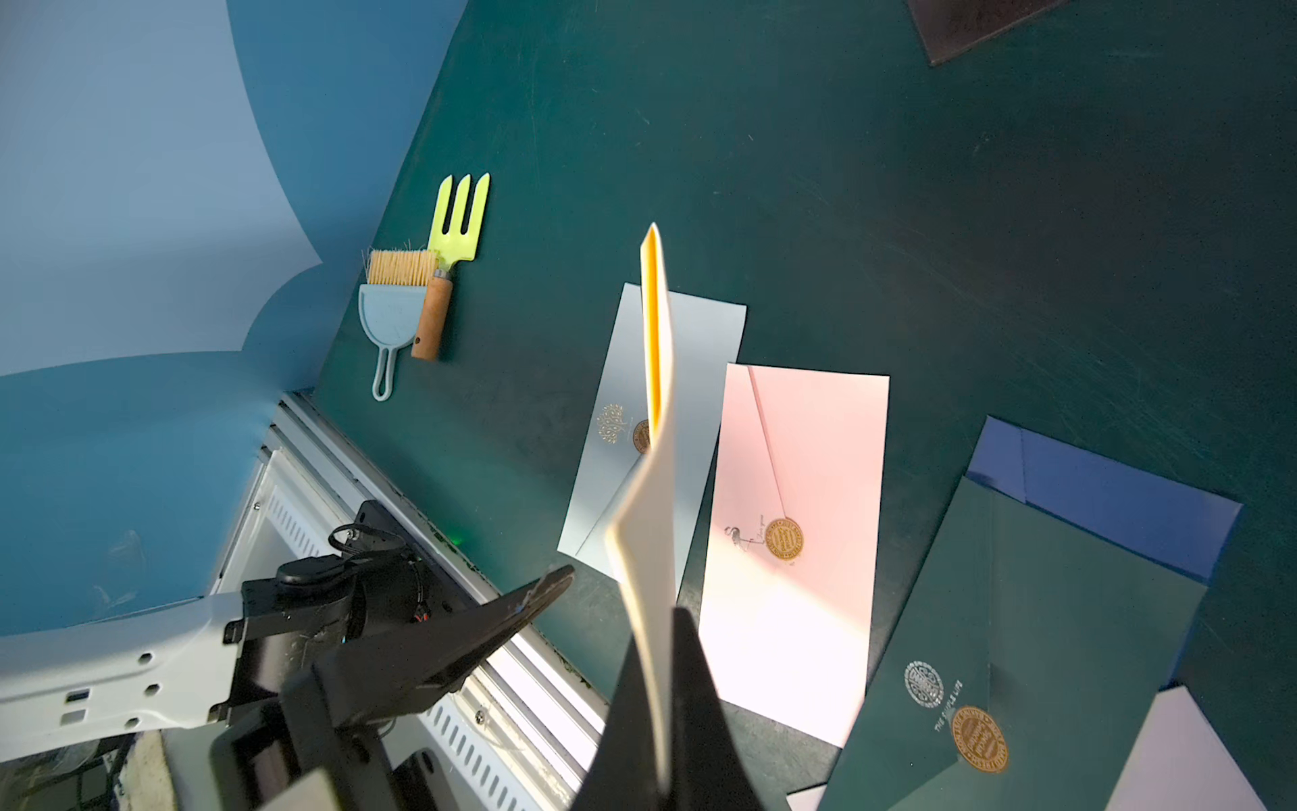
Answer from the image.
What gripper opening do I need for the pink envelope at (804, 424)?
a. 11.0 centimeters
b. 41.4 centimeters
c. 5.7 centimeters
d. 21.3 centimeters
a
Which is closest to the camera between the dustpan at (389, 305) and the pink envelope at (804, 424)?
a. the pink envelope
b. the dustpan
a
